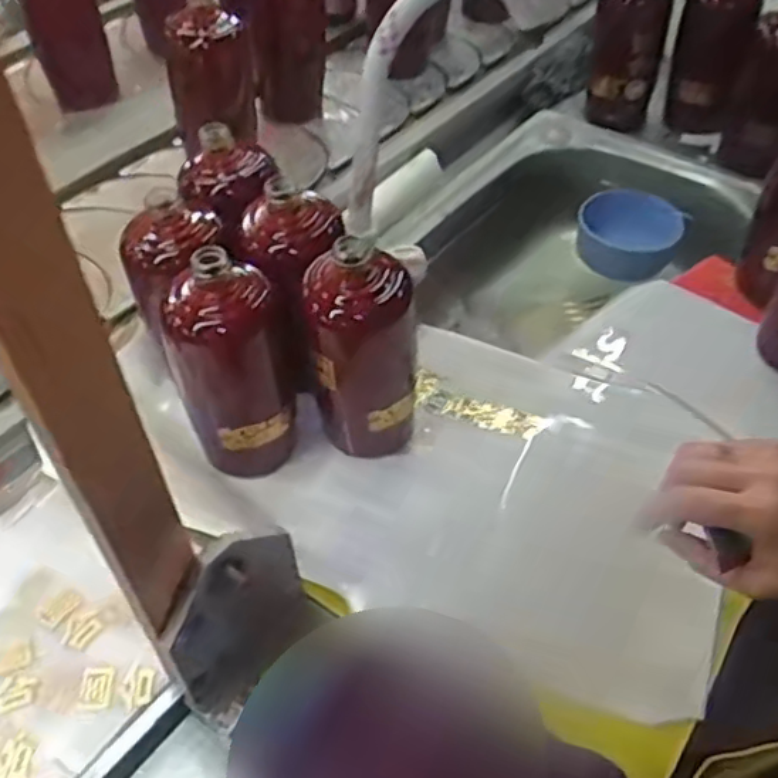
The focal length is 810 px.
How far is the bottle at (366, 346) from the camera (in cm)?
60.8
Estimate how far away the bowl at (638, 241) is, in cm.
95.0
